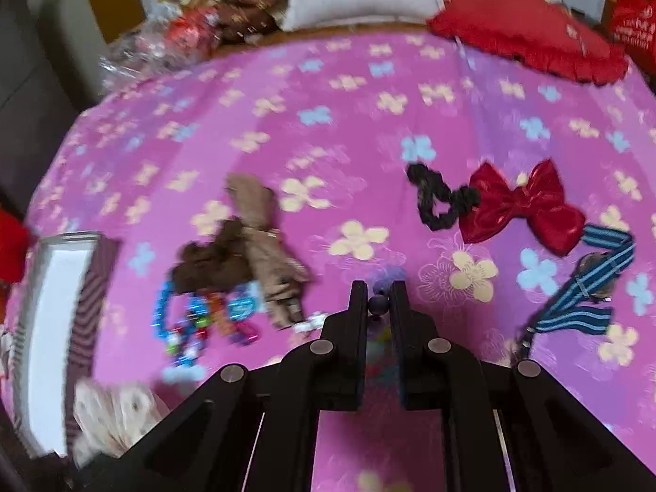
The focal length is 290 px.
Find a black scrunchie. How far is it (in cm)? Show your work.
Location: (430, 183)
Endpoints: (424, 224), (444, 182)
Size in the image = √((444 − 424)² + (224 − 182)²) = 47 px
Physical size ≈ 3.7 cm
Distance = focal length × physical size / size in the image = 290 × 3.7 / 47 = 22.8 cm
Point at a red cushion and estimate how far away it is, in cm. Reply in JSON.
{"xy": [503, 20], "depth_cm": 38.8}
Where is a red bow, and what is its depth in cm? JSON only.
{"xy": [557, 223], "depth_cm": 19.3}
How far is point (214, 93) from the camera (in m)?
0.397
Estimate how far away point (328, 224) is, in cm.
23.0
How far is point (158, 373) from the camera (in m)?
0.162
